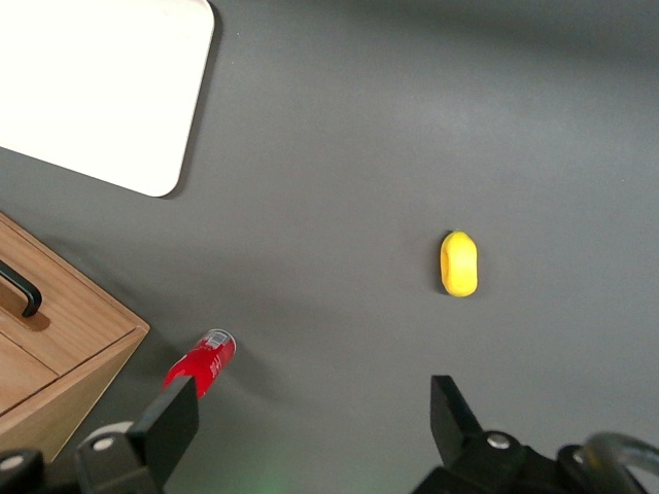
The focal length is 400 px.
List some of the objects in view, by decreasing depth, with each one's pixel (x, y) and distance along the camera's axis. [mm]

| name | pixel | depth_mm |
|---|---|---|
| red soda can | [215, 350] | 531 |
| white rectangular board | [107, 91] | 521 |
| yellow object | [458, 251] | 490 |
| wooden drawer cabinet | [57, 361] | 434 |

